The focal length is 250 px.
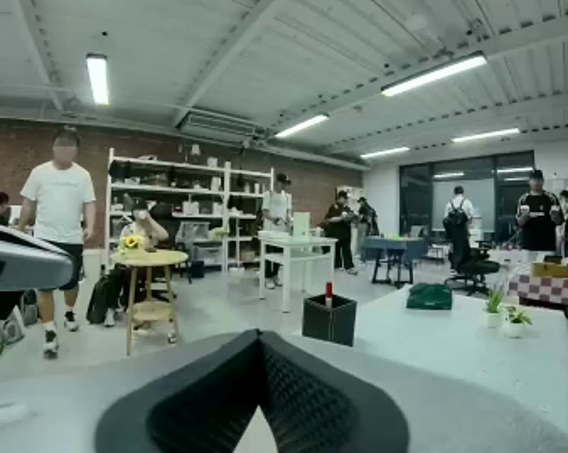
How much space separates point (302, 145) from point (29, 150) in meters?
5.292

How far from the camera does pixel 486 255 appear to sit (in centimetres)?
313.4

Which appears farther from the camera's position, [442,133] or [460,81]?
[442,133]

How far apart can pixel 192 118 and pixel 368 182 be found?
12.640 feet

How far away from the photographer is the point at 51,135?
120.23 inches

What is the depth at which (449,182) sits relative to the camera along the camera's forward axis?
4.615 metres

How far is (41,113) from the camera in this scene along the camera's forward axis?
2.834 metres

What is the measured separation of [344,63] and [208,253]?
3.420 m

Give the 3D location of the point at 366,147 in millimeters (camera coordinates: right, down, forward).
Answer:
(1739, -1630, 5075)

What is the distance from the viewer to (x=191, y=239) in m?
3.792

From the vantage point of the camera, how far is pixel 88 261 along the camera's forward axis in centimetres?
317.1

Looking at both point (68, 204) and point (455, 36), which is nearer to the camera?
point (68, 204)

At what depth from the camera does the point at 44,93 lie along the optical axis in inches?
101.97

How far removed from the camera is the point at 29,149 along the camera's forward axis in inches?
112.55

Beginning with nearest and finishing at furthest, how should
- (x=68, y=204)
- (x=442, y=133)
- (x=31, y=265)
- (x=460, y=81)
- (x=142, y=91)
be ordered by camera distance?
(x=31, y=265), (x=68, y=204), (x=460, y=81), (x=142, y=91), (x=442, y=133)

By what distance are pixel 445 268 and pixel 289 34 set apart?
496.0 cm

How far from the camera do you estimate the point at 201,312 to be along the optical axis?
8.235ft

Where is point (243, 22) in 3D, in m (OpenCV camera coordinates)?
(-0.330, -1.817, 1.858)

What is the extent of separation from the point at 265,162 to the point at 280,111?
1300mm

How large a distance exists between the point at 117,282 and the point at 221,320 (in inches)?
41.19

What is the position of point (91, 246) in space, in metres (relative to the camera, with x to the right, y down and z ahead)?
(-3.167, 0.380, 3.560)

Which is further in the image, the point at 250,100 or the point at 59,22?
the point at 250,100

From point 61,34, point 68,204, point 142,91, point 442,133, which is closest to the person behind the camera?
point 68,204
